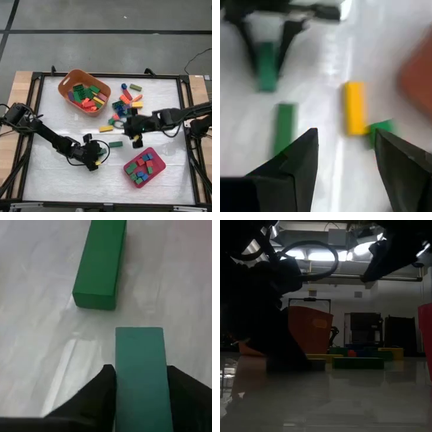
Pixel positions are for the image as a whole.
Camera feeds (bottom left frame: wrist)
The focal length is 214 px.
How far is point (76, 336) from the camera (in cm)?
11.5
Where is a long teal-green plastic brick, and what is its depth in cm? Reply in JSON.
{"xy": [139, 378], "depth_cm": 9.0}
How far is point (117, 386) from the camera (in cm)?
8.9
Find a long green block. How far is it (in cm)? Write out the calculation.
Position in the image: (100, 263)
Opposite edges: (80, 260), (120, 266)
Apparent size = sqrt((120 - 80)^2 + (266 - 260)^2) = 40 px
Real size ≈ 2.3 cm
Depth = focal length * real size / apparent size = 214 * 2.3 / 40 = 12.3 cm
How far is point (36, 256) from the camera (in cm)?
14.1
